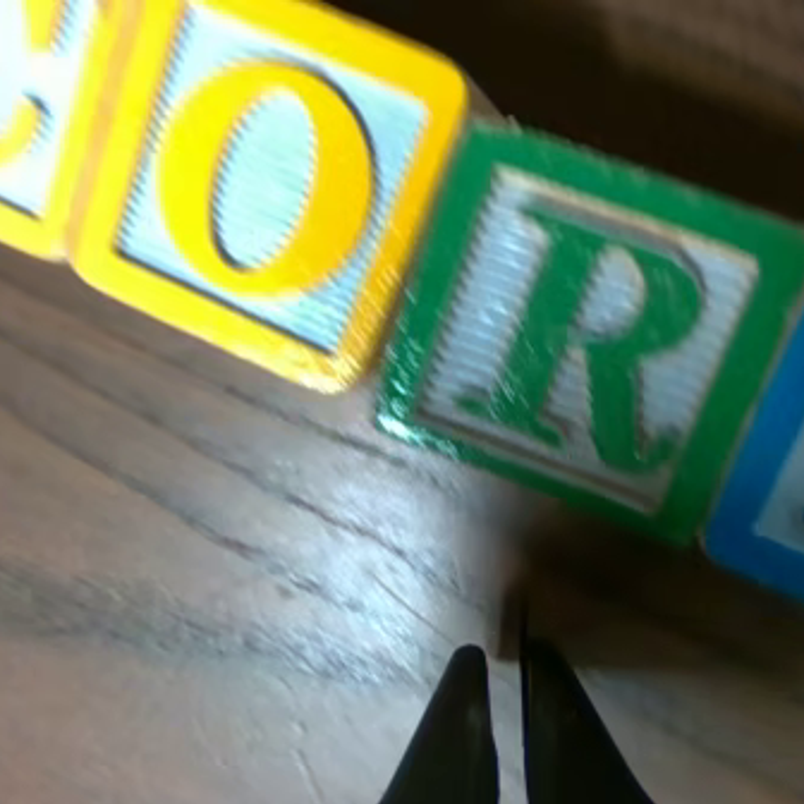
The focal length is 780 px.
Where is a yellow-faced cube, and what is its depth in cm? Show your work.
Pixel: (281, 139)
Endpoints: (112, 118), (415, 236)
Span in pixels = √((415 − 112)² + (236 − 118)²) = 325 px
True span ≈ 2.9 cm
Depth = focal length × true span ÷ span in pixels = 780 × 2.9 ÷ 325 = 7.0 cm
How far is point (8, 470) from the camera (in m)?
0.11
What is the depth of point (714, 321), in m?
0.06
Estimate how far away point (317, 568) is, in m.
0.11
